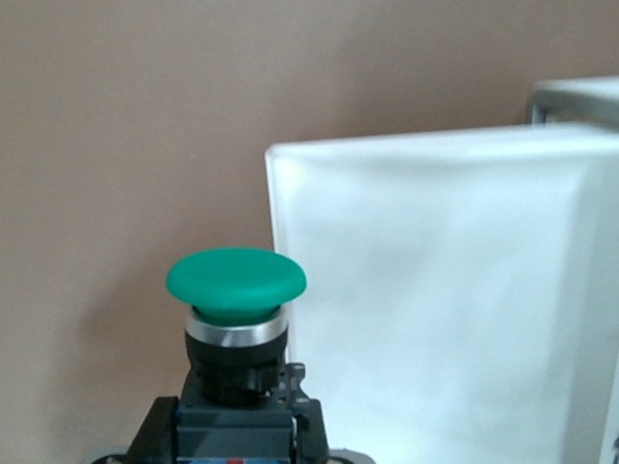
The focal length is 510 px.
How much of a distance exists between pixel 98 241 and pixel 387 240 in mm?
218

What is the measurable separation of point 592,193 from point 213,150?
226 mm

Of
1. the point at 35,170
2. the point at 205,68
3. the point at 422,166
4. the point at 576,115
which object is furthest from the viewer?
the point at 35,170

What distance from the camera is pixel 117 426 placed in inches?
16.77

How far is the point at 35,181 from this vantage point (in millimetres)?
351

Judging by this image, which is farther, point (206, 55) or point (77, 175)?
point (77, 175)

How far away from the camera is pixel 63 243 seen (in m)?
0.368

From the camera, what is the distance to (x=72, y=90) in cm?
32.9

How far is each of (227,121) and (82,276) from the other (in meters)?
0.167

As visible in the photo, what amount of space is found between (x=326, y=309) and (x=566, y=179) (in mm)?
145

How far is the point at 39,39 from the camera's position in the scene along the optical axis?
0.318 meters

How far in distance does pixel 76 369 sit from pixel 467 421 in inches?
12.14

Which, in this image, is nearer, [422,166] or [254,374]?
[254,374]

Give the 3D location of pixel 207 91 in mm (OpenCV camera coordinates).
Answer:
(-67, -92, 331)

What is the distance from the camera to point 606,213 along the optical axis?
0.264m

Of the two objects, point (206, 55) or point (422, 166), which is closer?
point (422, 166)

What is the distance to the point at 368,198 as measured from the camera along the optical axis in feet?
0.874

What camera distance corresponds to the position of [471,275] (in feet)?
0.964

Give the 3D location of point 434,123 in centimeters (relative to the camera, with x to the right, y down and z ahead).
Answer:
(8.2, -7.1, 34.0)

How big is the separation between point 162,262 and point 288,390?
25.0 centimetres

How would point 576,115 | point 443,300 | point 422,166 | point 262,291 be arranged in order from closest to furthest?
1. point 262,291
2. point 422,166
3. point 576,115
4. point 443,300

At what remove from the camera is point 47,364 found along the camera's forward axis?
40.5 centimetres

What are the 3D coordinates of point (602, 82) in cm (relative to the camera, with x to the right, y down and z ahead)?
(17.5, -8.9, 31.5)
